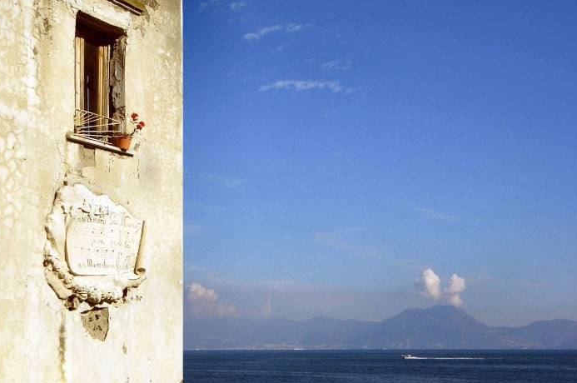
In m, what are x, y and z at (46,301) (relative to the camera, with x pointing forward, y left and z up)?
(7.28, 2.25, -1.02)

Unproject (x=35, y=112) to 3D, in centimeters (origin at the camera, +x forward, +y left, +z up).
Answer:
(732, 236, 73)

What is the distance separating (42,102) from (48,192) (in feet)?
2.79

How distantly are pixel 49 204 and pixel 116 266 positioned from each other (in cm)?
105

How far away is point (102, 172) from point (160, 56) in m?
1.74

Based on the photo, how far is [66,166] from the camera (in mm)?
7591

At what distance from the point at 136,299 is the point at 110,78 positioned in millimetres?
2388

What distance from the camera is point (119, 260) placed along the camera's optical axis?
26.5ft

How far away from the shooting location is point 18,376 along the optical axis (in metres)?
6.93

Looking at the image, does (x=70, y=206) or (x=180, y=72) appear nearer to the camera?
(x=70, y=206)

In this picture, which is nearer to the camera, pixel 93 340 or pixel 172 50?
pixel 93 340

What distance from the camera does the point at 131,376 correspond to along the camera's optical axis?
825 cm

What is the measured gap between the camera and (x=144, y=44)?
880 cm

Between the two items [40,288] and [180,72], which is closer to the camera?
[40,288]

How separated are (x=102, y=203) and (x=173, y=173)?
1.30m

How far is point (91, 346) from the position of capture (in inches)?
305

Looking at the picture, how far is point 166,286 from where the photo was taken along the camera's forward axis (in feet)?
28.9

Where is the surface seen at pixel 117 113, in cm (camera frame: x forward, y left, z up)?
(845, 184, 84)

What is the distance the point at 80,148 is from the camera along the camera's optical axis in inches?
306

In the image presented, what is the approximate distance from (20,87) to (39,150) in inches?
23.7

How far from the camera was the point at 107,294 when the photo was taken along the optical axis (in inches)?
309
